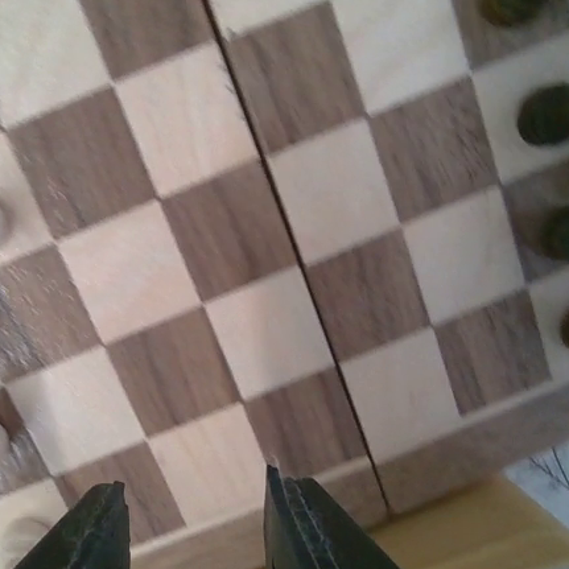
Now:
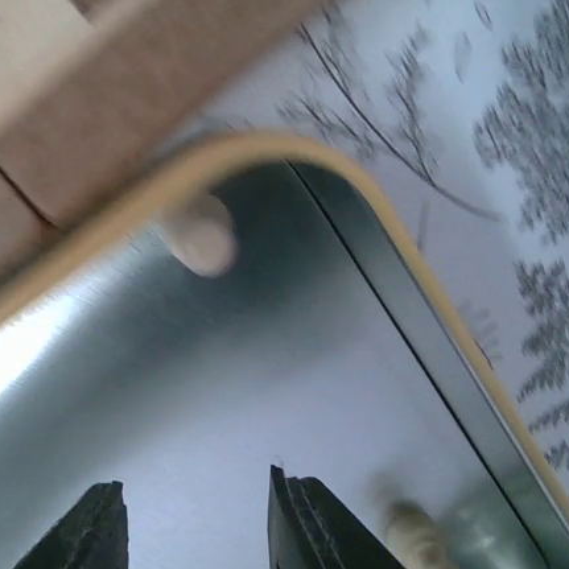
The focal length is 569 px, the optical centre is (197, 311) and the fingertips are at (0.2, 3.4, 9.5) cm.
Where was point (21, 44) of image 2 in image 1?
[421, 420]
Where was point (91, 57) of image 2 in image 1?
[454, 434]
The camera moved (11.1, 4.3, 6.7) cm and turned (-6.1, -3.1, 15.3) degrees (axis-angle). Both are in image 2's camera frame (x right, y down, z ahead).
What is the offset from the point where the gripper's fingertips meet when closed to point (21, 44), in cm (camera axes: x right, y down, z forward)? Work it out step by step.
Match in image 1: (421, 420)
Lens distortion: small
Without the rotation = (421, 420) rotated by (6.1, 3.1, -15.3) degrees = (468, 293)
Parallax in x = 468 − 21 = 447 px
Pixels from centre = 468 − 197 = 271 px
Depth = (focal length × move right − pixels from centre × move ahead) / parallax = (569 × 11.1 − 271 × 6.7) / 447 = (6315.9 − 1815.7) / 447 = 4500.2 / 447 = 10.1 cm
Right of the camera = (x − centre x) × depth / focal length = (21 − 197) × 10.1 / 569 = -3.1 cm
Down from the camera = (y − centre y) × depth / focal length = (44 − 311) × 10.1 / 569 = -4.7 cm
From the fingertips = (right, down, depth) − fingertips = (-3.1, -4.7, 10.1) − (0.2, 3.4, 9.5) = (-3.3, -8.1, 0.6) cm
Would closing now pinch that exact spot? no
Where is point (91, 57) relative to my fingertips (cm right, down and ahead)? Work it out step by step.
Match in image 1: (454, 434)
Lens distortion: small
Without the rotation = (454, 434) rotated by (6.1, 3.1, -15.3) degrees = (505, 298)
Parallax in x = 505 − 91 = 414 px
Pixels from centre = 505 − 197 = 308 px
Depth = (focal length × move right − pixels from centre × move ahead) / parallax = (569 × 11.1 − 308 × 6.7) / 414 = (6315.9 − 2063.6) / 414 = 4252.3 / 414 = 10.3 cm
Right of the camera = (x − centre x) × depth / focal length = (91 − 197) × 10.3 / 569 = -1.9 cm
Down from the camera = (y − centre y) × depth / focal length = (57 − 311) × 10.3 / 569 = -4.6 cm
From the fingertips = (right, down, depth) − fingertips = (-1.9, -4.6, 10.3) − (0.2, 3.4, 9.5) = (-2.1, -8.0, 0.8) cm
Would closing now pinch that exact spot? no
